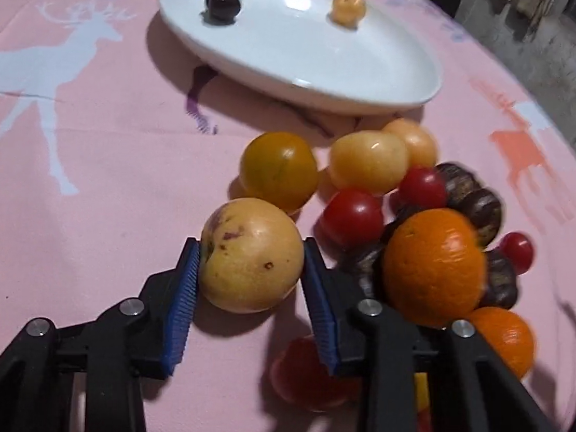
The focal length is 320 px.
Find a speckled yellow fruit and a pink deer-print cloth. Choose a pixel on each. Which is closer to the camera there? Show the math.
Speckled yellow fruit: at (249, 242), depth ~ 10.0 cm
Pink deer-print cloth: at (53, 172), depth ~ 13.8 cm
Comparison: 10.0 < 13.8
Closer to the camera: speckled yellow fruit
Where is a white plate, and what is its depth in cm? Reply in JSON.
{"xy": [281, 48], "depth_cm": 25.1}
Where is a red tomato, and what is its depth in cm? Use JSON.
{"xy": [351, 221], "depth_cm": 13.4}
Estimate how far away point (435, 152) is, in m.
0.181
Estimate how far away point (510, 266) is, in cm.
13.2
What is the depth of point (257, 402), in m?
0.095
